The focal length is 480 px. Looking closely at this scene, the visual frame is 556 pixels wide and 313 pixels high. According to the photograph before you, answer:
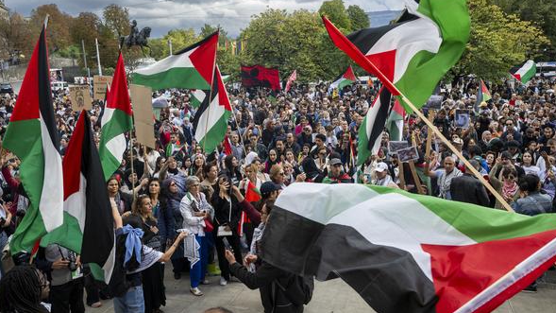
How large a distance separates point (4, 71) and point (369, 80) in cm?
5425

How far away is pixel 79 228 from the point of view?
14.6 feet

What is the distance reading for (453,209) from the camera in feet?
9.44

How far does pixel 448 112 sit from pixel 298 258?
16779mm

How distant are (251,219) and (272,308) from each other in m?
2.42

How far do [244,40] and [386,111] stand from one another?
129ft

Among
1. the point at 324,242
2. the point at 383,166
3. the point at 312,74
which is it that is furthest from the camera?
the point at 312,74

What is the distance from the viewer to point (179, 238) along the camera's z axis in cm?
510

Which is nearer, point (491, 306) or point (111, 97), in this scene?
point (491, 306)

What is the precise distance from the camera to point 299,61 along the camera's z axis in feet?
126

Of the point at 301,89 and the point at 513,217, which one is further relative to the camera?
the point at 301,89

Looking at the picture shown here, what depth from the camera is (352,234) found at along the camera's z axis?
9.69 feet

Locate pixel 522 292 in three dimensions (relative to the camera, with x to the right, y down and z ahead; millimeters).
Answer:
(3373, 1875, 6596)

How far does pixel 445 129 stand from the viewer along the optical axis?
14754 mm

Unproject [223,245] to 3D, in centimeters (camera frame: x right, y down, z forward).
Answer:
(-82, 132, 716)

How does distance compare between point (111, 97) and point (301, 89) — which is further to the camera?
point (301, 89)

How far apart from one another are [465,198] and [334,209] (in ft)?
13.7

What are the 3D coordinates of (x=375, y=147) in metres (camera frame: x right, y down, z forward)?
(1.39, -0.13, 6.86)

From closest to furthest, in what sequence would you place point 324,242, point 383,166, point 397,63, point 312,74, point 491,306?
point 491,306, point 324,242, point 397,63, point 383,166, point 312,74

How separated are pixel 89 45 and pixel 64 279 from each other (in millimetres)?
76302

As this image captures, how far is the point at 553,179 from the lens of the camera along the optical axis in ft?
26.2

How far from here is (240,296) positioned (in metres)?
6.81

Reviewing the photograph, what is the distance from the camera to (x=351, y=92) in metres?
35.6
